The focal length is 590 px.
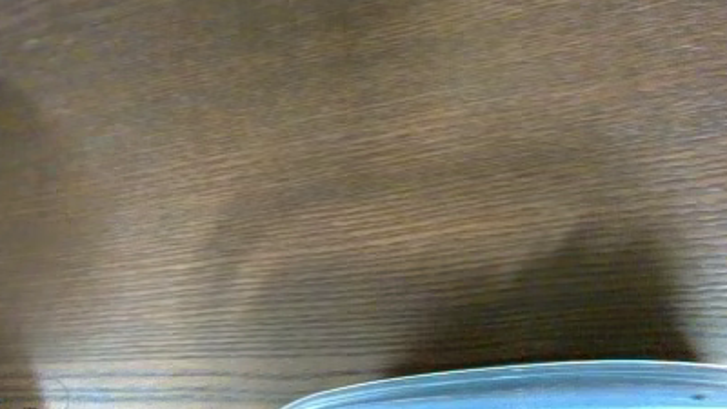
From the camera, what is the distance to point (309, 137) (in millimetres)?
213

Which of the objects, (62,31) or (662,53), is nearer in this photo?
(662,53)

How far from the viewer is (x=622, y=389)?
0.126 meters

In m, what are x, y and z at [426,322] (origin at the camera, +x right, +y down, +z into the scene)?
(0.022, 0.042, 0.208)

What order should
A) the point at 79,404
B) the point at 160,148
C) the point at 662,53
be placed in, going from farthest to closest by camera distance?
the point at 79,404, the point at 160,148, the point at 662,53

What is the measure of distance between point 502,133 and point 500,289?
52 millimetres

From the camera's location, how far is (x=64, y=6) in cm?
23.4

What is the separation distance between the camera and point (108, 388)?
24.5cm

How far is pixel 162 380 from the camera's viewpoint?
237 millimetres

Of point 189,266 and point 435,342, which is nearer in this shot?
point 435,342

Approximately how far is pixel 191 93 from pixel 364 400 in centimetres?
13.8

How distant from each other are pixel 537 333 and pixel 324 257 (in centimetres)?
7.8

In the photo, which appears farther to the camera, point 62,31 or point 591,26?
point 62,31

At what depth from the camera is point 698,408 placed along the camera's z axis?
0.391ft

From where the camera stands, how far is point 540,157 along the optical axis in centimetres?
19.4

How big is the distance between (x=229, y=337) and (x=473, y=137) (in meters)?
0.120

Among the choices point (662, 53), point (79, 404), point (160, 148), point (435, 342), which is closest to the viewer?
point (662, 53)

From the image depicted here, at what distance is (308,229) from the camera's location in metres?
0.216

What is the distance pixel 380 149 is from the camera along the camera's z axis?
207 millimetres

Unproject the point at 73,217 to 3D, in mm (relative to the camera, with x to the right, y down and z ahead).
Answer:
(-121, 5, 242)

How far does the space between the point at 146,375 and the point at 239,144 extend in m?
0.105

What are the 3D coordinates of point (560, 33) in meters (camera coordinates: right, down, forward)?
(0.062, -0.054, 0.190)
